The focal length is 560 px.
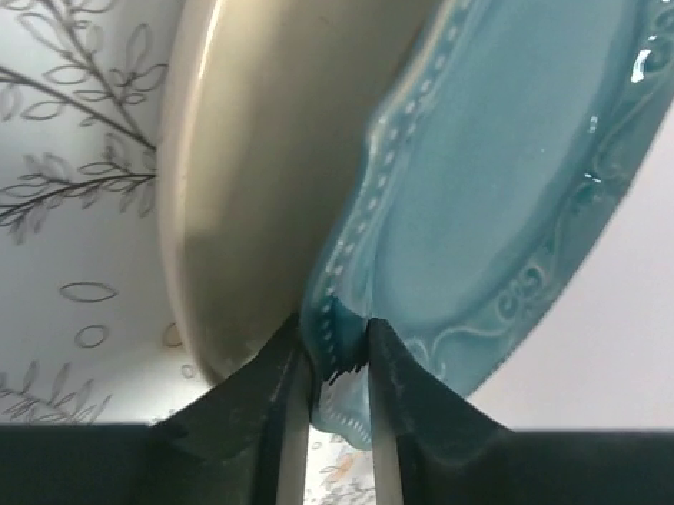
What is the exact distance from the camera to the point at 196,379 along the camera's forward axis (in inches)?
5.74

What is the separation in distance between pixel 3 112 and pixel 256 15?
0.04m

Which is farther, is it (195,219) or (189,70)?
(195,219)

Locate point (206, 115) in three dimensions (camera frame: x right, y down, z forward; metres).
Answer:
(-0.024, -0.025, 0.104)

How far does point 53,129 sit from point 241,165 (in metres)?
0.04

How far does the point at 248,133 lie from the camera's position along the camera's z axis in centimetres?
11.2

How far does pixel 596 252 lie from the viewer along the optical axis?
27.0cm

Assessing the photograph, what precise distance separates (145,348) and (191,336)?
12 mm

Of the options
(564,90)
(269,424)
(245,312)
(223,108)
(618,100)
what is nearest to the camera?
(269,424)

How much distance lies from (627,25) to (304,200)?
5.23 inches

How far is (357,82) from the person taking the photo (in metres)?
0.13

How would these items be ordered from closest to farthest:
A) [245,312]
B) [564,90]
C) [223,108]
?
[223,108]
[245,312]
[564,90]

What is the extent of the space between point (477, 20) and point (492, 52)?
0.065ft

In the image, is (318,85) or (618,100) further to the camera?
(618,100)

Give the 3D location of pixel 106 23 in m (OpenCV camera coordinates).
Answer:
(-0.035, -0.035, 0.085)

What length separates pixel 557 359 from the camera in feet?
0.88

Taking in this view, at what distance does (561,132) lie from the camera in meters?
0.20

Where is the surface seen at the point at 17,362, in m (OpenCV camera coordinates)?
(-0.060, 0.021, 0.105)

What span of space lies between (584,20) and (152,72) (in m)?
0.14

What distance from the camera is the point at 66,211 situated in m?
0.10

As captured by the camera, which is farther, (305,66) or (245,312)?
(245,312)

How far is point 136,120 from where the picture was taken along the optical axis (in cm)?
9.7

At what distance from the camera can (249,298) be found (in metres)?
0.13
